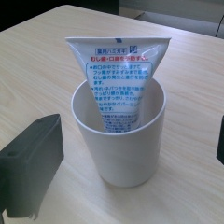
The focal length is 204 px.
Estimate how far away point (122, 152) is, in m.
0.15
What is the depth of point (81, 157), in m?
0.24
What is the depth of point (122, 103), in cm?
13.0
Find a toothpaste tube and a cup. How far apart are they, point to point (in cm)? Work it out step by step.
Toothpaste tube: at (119, 81), depth ≈ 12.7 cm
Cup: at (120, 140), depth ≈ 14.0 cm
Gap across the image ≈ 3.9 cm
Depth gap = 14.0 − 12.7 = 1.3 cm
Distance = √(gap across the image² + depth gap²) = √(3.9² + 1.3²) = 4.1 cm
